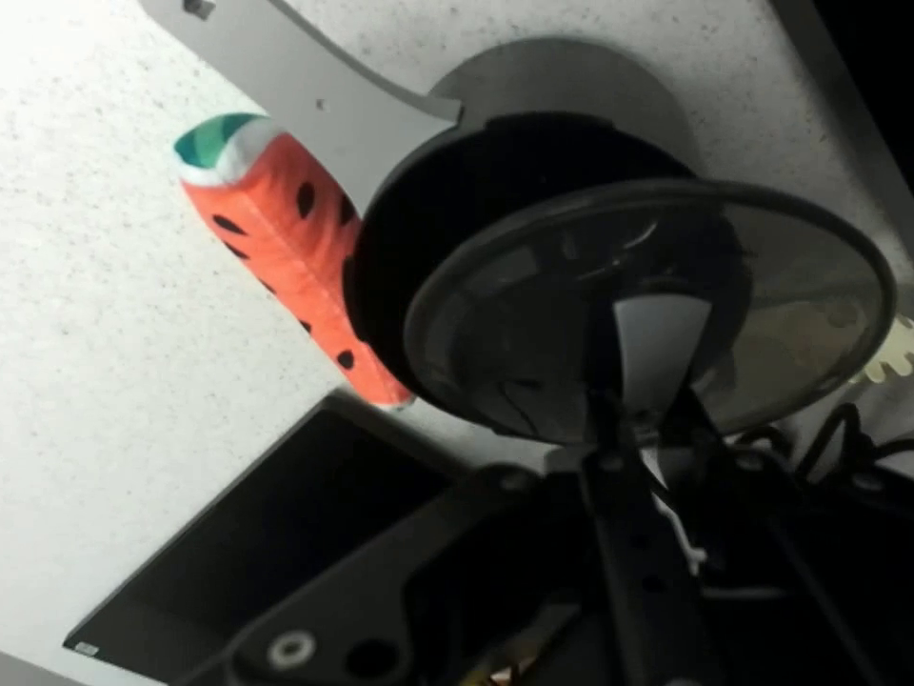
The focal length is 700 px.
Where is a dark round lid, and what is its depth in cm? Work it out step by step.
Location: (706, 272)
Opposite edges: (405, 323), (894, 294)
Span in the image = sqrt((894 - 405)**2 + (323 - 294)**2) = 490 px
True span ~ 10.7 cm
Depth = focal length * true span / span in the image = 700 * 10.7 / 490 = 15.3 cm
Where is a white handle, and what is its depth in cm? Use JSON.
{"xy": [359, 120], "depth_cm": 17.2}
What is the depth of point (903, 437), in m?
0.35
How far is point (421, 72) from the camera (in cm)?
23.9
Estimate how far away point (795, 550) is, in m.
0.09
